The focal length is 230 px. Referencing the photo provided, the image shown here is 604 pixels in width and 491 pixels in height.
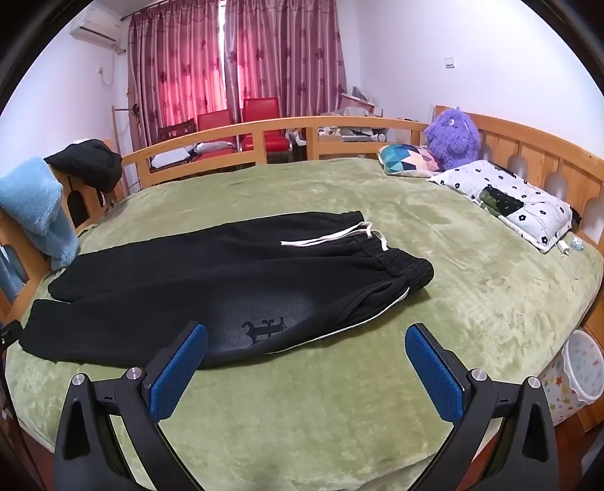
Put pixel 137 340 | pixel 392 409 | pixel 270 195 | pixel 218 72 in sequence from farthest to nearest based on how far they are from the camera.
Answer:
pixel 218 72
pixel 270 195
pixel 137 340
pixel 392 409

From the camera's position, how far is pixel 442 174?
36.40 inches

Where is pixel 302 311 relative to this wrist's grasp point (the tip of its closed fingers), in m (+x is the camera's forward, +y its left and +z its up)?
(0.217, 0.006, -0.044)

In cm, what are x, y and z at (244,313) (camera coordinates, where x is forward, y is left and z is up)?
(33.8, 9.3, -8.4)

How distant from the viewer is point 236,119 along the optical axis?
1975mm

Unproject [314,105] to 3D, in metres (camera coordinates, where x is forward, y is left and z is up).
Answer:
(2.157, -0.097, 1.655)

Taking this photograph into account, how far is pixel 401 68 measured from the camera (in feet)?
4.430

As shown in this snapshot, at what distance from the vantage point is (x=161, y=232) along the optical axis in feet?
2.069

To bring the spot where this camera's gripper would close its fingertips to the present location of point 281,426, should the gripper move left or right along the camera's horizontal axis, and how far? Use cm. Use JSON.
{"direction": "left", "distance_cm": 2.9}

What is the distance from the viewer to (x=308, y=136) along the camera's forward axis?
43.32 inches

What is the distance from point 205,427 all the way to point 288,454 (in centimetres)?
10.1

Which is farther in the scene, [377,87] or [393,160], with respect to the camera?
[377,87]

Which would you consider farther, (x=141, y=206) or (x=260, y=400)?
(x=141, y=206)

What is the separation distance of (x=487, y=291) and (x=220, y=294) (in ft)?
1.594

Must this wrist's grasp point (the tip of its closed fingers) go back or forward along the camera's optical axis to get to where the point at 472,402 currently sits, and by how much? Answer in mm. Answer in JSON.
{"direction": "back", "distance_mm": 79}

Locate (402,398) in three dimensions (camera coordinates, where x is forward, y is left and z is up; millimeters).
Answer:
(225, -115, -167)

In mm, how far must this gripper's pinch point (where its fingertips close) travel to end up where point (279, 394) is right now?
173

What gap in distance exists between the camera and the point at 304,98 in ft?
6.850

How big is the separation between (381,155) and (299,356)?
1.123 m

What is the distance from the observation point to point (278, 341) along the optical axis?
28.6cm

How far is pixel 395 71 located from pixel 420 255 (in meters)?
1.967

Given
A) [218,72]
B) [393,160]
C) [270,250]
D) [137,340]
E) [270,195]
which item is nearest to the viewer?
[137,340]

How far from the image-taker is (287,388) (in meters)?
0.249

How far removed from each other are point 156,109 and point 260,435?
9.148 feet

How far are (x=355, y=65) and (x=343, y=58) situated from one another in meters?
0.162

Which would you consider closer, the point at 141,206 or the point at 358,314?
the point at 358,314

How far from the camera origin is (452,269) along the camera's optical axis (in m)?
0.410
